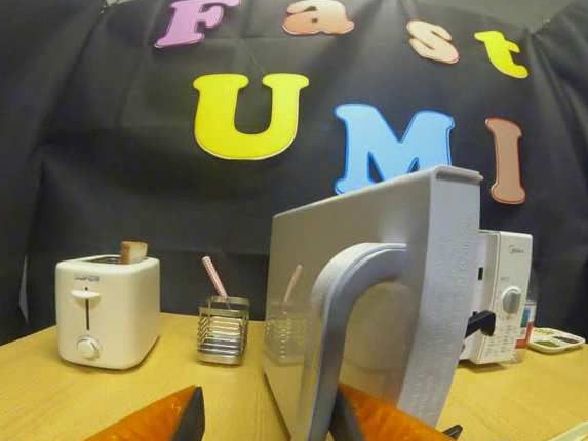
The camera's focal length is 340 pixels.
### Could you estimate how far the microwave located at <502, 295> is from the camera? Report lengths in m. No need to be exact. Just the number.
0.43

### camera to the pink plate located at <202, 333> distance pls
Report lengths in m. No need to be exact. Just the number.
Not in frame

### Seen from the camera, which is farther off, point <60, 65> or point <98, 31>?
point <98, 31>

